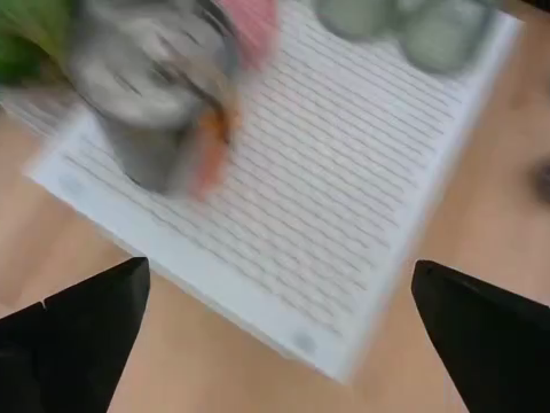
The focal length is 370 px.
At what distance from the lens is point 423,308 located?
105mm

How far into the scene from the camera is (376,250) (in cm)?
24.2

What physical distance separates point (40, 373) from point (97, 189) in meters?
0.186

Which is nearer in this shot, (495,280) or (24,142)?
(24,142)

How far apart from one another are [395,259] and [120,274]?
19.2 cm

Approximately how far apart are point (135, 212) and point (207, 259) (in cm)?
5.4

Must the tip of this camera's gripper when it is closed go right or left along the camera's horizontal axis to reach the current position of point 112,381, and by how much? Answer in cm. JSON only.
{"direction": "left", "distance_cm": 3.9}

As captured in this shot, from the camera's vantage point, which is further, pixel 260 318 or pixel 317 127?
pixel 317 127

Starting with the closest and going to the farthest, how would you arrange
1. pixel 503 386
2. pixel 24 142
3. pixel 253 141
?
pixel 503 386 → pixel 253 141 → pixel 24 142

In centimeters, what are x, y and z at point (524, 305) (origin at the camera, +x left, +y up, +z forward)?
(-5.1, -2.0, 7.9)

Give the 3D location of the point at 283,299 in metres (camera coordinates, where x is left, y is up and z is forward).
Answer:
(-0.005, -0.056, 0.223)

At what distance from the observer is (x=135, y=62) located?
155 mm

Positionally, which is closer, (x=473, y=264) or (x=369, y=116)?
(x=369, y=116)

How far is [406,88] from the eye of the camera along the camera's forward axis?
0.284m

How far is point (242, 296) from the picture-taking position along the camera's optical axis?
0.220 m

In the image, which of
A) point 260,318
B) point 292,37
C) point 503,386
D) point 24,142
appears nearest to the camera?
point 503,386

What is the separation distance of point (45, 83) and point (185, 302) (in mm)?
226

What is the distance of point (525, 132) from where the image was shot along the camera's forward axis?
0.488m

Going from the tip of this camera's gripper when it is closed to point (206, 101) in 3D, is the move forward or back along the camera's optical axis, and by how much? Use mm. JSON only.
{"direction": "forward", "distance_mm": 47}

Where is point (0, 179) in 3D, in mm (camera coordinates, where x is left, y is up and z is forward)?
(285, 28, 361)

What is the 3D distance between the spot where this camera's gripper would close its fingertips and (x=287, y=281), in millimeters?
120

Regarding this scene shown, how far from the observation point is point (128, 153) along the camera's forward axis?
18.0cm

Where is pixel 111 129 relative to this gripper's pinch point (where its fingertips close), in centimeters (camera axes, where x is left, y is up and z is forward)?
(7.3, 5.4, 4.8)

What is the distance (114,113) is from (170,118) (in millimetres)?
23

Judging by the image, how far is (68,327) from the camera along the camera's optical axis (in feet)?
0.213

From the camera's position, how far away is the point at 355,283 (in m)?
0.233

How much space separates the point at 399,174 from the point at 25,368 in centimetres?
24.6
